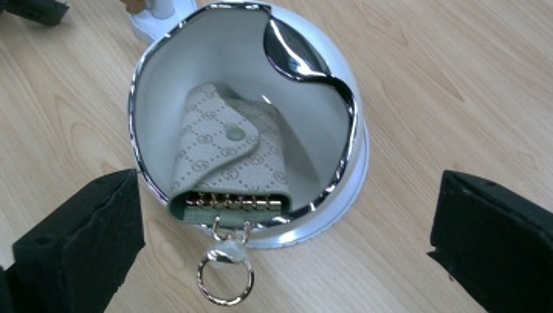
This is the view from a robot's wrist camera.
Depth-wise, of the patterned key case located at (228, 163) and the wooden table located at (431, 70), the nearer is the patterned key case.
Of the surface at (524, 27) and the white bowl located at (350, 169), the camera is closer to the white bowl located at (350, 169).
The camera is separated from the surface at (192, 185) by 15.8 centimetres.
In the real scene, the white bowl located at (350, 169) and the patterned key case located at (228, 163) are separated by 6.3 centimetres, point to point.
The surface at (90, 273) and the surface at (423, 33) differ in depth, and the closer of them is the surface at (90, 273).
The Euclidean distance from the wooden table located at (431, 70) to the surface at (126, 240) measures 31.5 centimetres.
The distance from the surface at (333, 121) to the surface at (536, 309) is 13.2 centimetres.
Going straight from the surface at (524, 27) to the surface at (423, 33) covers 10.9 centimetres.
